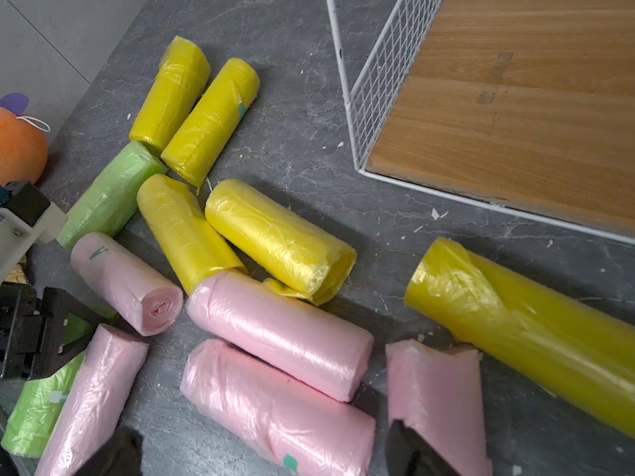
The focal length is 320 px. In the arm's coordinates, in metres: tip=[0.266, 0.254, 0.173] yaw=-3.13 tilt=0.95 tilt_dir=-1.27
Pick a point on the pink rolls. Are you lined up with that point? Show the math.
Pink rolls: at (275, 416)
Going straight down, the gripper lands at: (343, 428)
Gap right in the image ~ -0.043 m
Gap up in the image ~ 0.005 m
Image right, in the arm's axes = (cos(yaw), sin(yaw)) = (cos(-3.13), sin(-3.13)) = (-1.000, -0.012)
Image up, in the arm's axes = (-sin(yaw), cos(yaw)) = (0.012, -1.000)
Move = gap right * image right + gap up * image up = -0.043 * (-1.000, -0.012) + 0.005 * (0.012, -1.000) = (0.043, -0.004) m
New position = tip + move = (0.266, 0.254) + (0.043, -0.004) = (0.309, 0.250) m
Distance to move = sqrt(0.043**2 + (-0.004)**2) = 0.043 m
Lined up (within 0.02 m)? 0.043 >= 0.02, so no
